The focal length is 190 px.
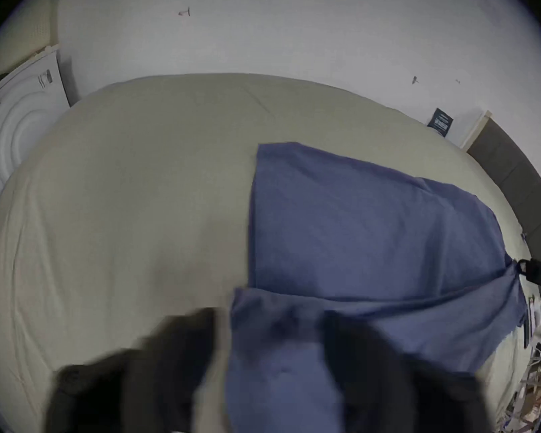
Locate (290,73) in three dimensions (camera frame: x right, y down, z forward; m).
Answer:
(0.077, -0.573, 0.621)

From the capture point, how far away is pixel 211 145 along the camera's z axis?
0.819ft

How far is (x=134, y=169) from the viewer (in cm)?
20.8

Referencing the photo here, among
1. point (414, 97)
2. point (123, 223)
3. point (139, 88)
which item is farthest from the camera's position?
point (414, 97)

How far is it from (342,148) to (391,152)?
0.139m

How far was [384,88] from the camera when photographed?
0.628 metres

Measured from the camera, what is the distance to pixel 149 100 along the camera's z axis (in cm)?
36.2

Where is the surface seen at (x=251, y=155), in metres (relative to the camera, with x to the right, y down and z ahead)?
(-0.025, -0.081, 0.245)

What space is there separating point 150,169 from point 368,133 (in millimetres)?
429

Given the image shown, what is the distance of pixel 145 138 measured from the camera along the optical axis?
0.252 meters

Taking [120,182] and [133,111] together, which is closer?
[120,182]

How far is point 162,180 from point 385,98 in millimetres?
947

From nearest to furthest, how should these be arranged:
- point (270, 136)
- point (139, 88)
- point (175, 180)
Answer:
point (175, 180) → point (270, 136) → point (139, 88)

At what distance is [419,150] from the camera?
1.323 ft

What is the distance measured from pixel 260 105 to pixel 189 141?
194 millimetres

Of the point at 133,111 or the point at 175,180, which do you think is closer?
the point at 175,180

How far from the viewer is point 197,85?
44.1 cm

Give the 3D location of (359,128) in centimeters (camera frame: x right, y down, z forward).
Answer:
(20.0, -20.3, 37.6)

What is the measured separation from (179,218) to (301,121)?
0.290m

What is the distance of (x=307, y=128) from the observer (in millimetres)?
322

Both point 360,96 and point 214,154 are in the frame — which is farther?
point 360,96

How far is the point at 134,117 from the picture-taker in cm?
30.3

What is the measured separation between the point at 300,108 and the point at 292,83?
0.275 metres
